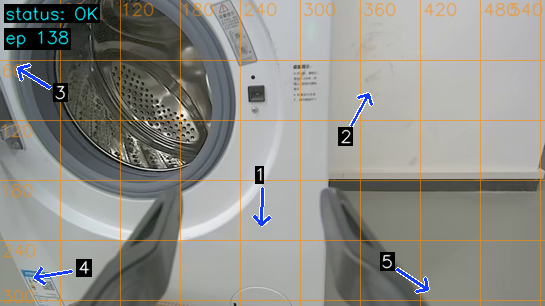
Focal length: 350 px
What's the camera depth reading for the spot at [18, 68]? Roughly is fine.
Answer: 502 mm
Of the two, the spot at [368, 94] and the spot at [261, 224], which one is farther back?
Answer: The spot at [368, 94]
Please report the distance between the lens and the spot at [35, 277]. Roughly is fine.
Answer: 657 mm
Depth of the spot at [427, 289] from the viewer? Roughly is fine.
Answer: 774 mm
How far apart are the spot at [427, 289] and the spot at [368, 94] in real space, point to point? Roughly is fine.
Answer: 553 mm
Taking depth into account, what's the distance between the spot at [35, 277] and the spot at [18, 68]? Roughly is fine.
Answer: 427 mm
